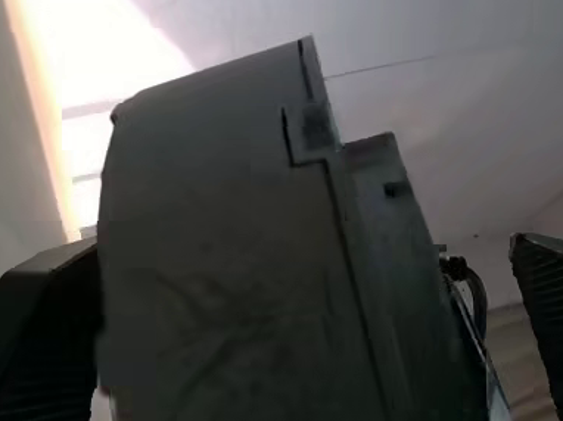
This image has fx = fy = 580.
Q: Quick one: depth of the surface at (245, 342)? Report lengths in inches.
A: approximately 3 inches
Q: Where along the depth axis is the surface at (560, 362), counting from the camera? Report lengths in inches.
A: approximately 4 inches
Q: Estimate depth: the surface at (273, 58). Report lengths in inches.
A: approximately 4 inches
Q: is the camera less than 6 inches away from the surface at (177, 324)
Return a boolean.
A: true
